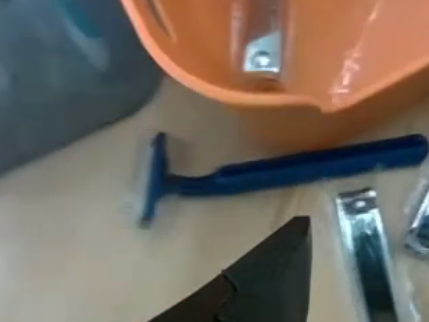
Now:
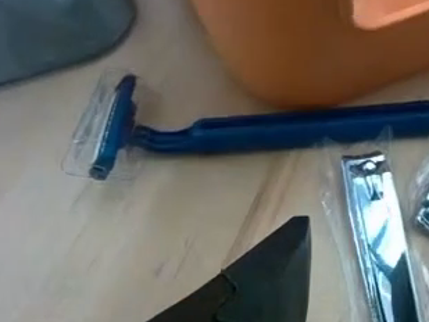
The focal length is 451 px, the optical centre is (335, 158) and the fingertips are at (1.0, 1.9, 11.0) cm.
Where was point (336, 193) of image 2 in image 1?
[333, 225]
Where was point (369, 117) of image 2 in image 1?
[363, 155]
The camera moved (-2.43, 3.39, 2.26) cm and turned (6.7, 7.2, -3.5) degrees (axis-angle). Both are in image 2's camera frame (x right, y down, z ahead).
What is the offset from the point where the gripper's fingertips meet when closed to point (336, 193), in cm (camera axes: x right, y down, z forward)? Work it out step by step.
In image 1: (333, 225)
Lens distortion: small
With the camera's turn undone = (333, 225) rotated by (-6.7, -7.2, 3.5) degrees = (269, 279)
Shift in y = 279 − 193 = 86 px
Pixels from centre = 279 − 158 = 121 px
Depth = (focal length × move down − pixels from centre × move ahead) / shift = (451 × 3.39 − 121 × 2.26) / 86 = (1528.89 − 273.46) / 86 = 1255.43 / 86 = 14.6 cm
Right of the camera = (x − centre x) × depth / focal length = (336 − 335) × 14.6 / 451 = 0.0 cm
Down from the camera = (y − centre y) × depth / focal length = (193 − 158) × 14.6 / 451 = 1.1 cm
From the fingertips = (right, down, depth) − fingertips = (0.0, 1.1, 14.6) − (1.0, 1.9, 11.0) = (-1.0, -0.8, 3.6) cm
Between the fingers? no
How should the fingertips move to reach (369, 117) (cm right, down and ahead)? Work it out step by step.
In image 1: (363, 155)
Lens distortion: small
With the camera's turn undone = (363, 155) rotated by (-6.7, -7.2, 3.5) degrees = (305, 208)
Shift in y = 208 − 117 = 91 px
Pixels from centre = 208 − 158 = 50 px
Depth = (focal length × move down − pixels from centre × move ahead) / shift = (451 × 3.39 − 50 × 2.26) / 91 = (1528.89 − 113) / 91 = 1415.89 / 91 = 15.6 cm
Right of the camera = (x − centre x) × depth / focal length = (369 − 335) × 15.6 / 451 = 1.2 cm
Down from the camera = (y − centre y) × depth / focal length = (117 − 158) × 15.6 / 451 = -1.4 cm
From the fingertips = (right, down, depth) − fingertips = (1.2, -1.4, 15.6) − (1.0, 1.9, 11.0) = (0.2, -3.3, 4.6) cm
Between the fingers? no
